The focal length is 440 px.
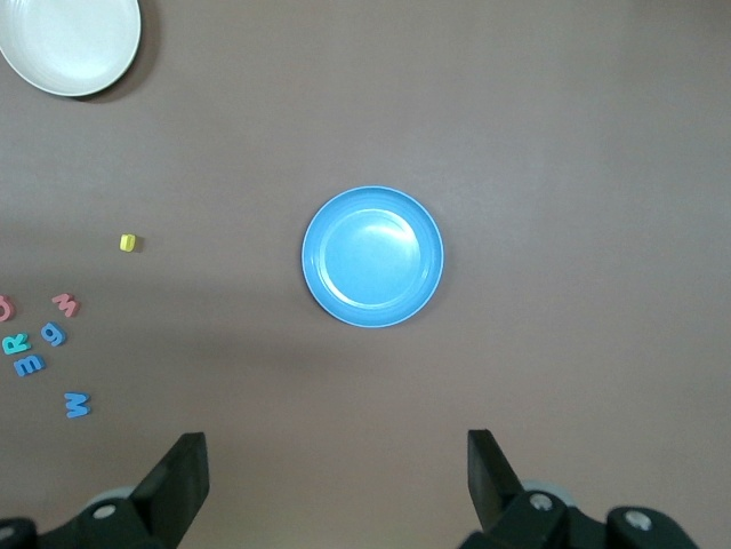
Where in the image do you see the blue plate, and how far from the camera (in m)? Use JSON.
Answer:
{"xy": [372, 255], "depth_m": 0.633}

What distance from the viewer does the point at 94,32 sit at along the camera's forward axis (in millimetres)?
606

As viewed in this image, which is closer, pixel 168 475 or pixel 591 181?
pixel 168 475

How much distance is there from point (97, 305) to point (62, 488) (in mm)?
293

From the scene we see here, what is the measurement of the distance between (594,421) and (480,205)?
36.7cm

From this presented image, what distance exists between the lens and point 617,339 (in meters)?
0.65

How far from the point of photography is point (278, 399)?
25.94 inches

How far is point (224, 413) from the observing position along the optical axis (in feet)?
2.17

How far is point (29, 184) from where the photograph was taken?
0.63 meters

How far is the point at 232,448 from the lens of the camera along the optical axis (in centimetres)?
66.6

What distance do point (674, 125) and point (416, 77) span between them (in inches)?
14.59

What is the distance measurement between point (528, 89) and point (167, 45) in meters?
0.51

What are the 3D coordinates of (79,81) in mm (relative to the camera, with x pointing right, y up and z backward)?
(-402, 271, -610)

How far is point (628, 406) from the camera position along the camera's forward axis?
0.66 meters

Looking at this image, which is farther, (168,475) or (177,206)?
(177,206)

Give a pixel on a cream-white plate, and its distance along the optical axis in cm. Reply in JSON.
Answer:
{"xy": [70, 40], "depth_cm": 60.8}

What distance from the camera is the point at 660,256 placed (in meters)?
0.64

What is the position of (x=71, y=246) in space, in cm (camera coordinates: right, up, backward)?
(-43.3, 4.4, -63.9)

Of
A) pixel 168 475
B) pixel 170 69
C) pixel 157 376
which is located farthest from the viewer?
pixel 157 376
